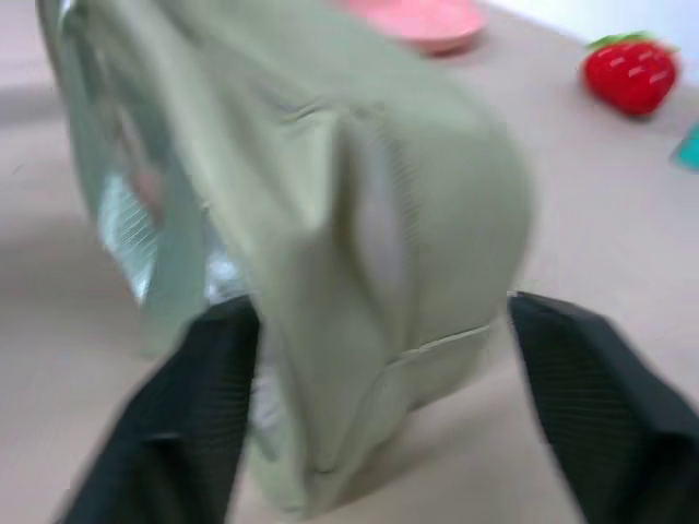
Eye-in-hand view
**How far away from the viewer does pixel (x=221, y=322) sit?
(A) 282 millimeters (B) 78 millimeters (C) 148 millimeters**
B

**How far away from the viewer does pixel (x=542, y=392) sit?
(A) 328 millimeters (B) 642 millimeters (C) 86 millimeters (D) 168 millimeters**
C

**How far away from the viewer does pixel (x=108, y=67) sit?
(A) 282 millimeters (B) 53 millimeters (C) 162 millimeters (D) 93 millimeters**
C

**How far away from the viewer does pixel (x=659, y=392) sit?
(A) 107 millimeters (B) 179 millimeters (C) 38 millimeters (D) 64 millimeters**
D

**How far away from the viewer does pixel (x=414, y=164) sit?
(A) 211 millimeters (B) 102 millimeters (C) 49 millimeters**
B

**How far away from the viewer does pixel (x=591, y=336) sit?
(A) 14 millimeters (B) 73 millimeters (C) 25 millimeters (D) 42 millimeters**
B

